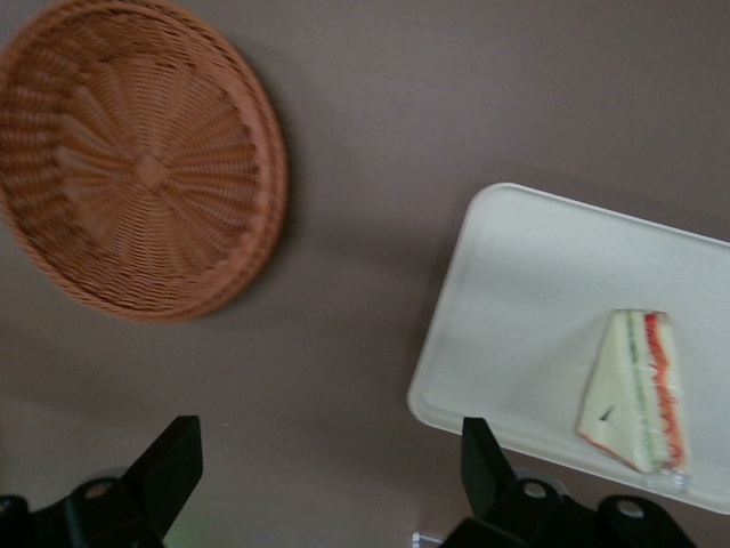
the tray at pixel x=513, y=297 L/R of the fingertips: Right.
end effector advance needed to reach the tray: 26.9 centimetres.
